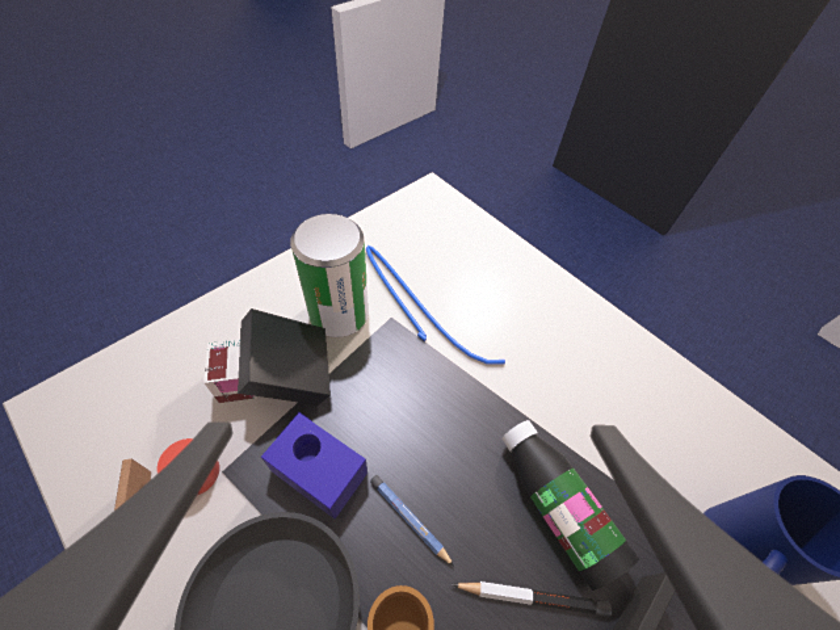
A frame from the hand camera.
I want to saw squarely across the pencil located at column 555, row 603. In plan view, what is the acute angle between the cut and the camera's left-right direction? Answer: 87 deg
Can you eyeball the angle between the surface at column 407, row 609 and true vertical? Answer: 90 deg
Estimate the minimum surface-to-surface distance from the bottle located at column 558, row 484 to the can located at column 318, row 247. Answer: 18.7 centimetres
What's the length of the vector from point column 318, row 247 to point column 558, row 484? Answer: 28.4 centimetres
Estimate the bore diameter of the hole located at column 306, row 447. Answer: 2.3 centimetres
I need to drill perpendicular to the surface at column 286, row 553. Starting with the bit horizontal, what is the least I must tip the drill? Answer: 90 deg
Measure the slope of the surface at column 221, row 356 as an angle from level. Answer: 0 deg
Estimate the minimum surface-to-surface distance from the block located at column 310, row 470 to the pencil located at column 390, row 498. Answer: 0.7 centimetres
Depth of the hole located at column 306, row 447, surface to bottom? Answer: 2.3 centimetres
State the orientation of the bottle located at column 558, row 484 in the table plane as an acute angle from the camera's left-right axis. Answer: 61 deg
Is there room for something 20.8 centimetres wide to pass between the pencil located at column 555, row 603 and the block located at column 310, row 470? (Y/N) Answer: N
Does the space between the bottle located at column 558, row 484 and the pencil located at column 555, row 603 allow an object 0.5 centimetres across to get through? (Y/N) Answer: Y
